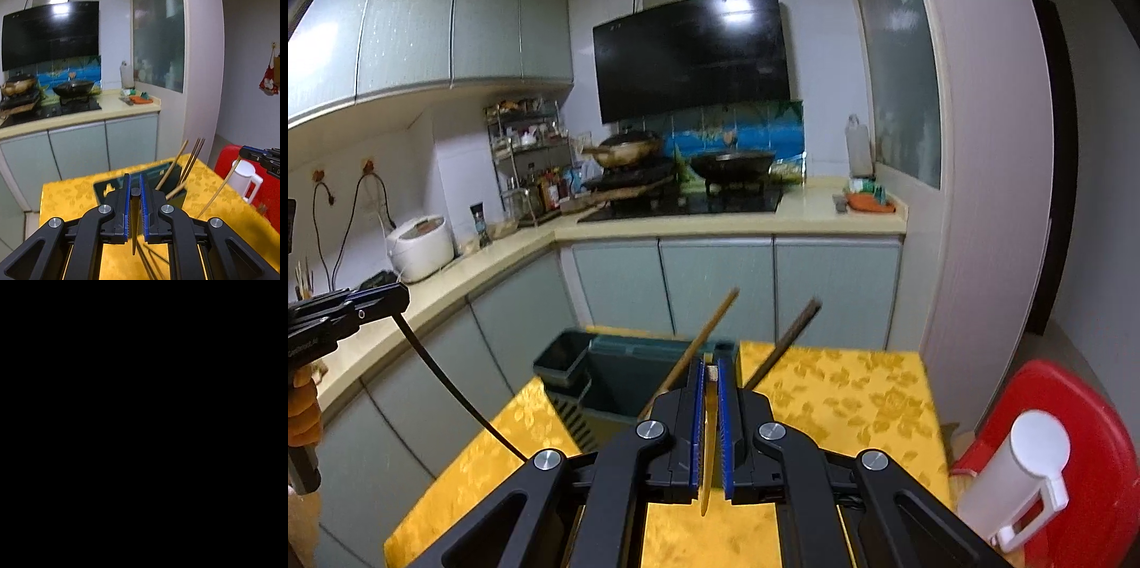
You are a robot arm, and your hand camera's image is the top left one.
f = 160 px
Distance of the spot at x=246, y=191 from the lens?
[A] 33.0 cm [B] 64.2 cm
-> [B]
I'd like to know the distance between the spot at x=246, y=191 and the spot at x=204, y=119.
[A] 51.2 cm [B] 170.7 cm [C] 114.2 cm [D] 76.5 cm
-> [A]
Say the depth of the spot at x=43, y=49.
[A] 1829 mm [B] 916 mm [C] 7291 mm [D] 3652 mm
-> [B]
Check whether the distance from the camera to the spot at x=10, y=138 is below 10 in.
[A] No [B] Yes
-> [A]
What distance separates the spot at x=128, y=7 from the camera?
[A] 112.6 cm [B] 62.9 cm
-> [A]
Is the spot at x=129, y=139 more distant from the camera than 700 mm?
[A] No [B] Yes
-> [B]
